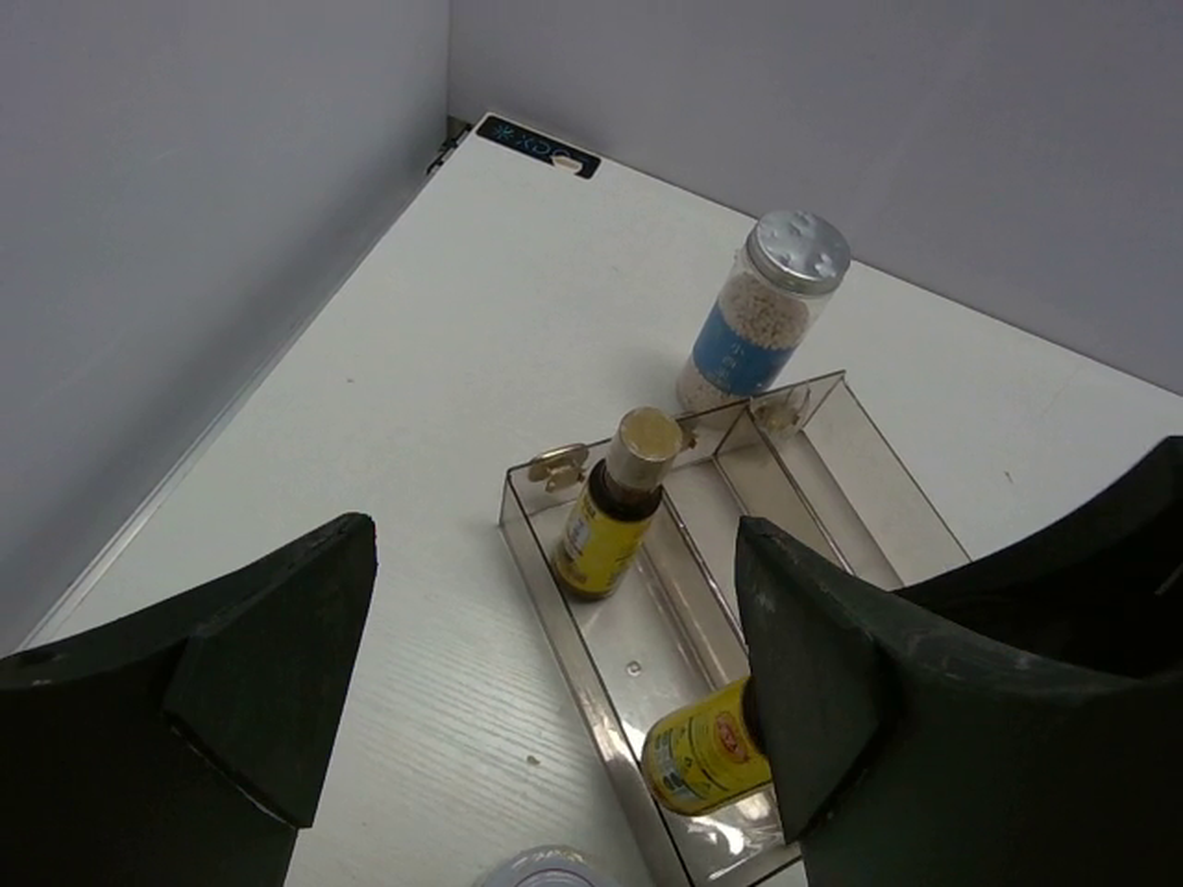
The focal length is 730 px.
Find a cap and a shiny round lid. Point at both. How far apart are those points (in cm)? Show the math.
Cap: at (647, 444), depth ≈ 30.8 cm
Shiny round lid: at (799, 250), depth ≈ 40.2 cm
Gap across the image ≈ 14.3 cm
Depth gap = 40.2 - 30.8 = 9.4 cm
Straight-line distance = sqrt(gap across the image^2 + depth gap^2) = sqrt(14.3^2 + 9.4^2) = 17.1 cm
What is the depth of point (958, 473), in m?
0.534
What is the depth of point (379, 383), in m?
0.483
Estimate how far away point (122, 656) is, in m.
0.075
